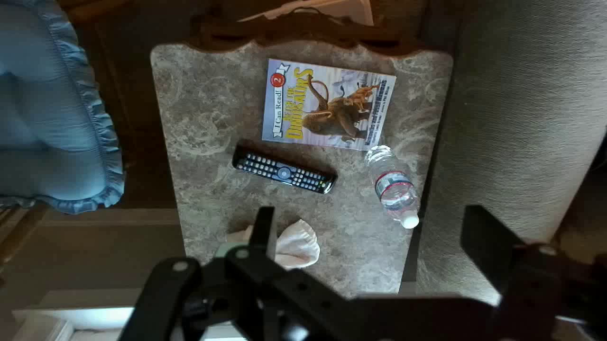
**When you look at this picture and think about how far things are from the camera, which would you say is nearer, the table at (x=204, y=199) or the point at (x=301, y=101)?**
the point at (x=301, y=101)

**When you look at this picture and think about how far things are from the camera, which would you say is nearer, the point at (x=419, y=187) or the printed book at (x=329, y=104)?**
the printed book at (x=329, y=104)

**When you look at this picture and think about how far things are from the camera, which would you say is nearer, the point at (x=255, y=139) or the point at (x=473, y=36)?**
the point at (x=473, y=36)

